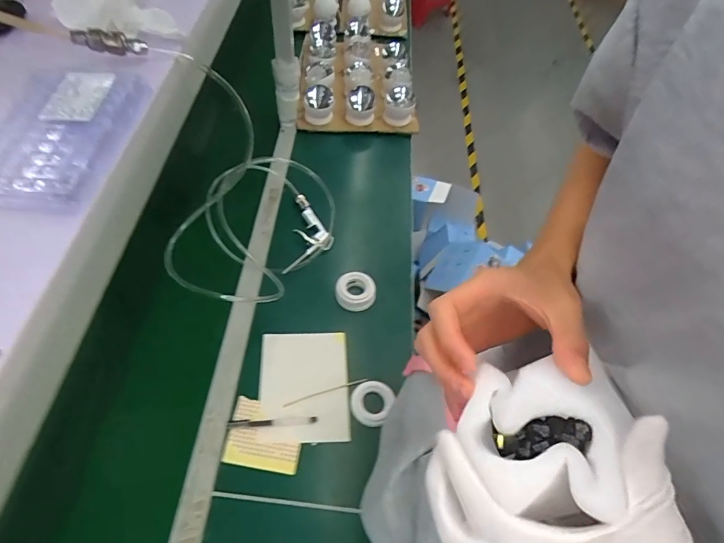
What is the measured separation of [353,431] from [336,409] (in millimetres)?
44

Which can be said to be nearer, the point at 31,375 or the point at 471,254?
the point at 31,375

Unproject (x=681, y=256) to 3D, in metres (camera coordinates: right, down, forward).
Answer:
(0.168, -0.008, 0.240)

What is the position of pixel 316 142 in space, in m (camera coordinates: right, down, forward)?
(-0.126, -0.342, 1.109)

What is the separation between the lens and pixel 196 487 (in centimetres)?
61.9

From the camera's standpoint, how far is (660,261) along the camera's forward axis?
0.833 feet

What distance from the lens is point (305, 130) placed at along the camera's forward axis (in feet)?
3.661

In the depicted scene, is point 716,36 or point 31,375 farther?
point 31,375

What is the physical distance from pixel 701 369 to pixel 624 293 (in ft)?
0.213

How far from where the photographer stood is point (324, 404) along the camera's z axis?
70.6 cm

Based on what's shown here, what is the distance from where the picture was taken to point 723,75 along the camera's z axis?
0.221 metres

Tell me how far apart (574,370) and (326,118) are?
974 millimetres

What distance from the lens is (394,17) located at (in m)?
1.325

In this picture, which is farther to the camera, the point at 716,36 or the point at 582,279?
the point at 582,279

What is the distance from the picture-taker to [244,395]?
2.299 feet

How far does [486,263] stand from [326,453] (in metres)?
0.483

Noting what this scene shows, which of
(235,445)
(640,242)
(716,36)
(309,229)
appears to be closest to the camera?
(716,36)

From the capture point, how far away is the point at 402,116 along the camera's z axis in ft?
3.619

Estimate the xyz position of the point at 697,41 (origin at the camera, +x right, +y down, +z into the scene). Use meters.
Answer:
(0.174, -0.120, 0.236)

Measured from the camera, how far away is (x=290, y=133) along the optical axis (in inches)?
43.48

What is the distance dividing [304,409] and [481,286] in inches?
19.17

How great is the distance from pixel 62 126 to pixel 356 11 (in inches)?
46.49

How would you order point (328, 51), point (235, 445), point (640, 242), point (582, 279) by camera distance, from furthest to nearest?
point (328, 51) > point (235, 445) > point (582, 279) > point (640, 242)
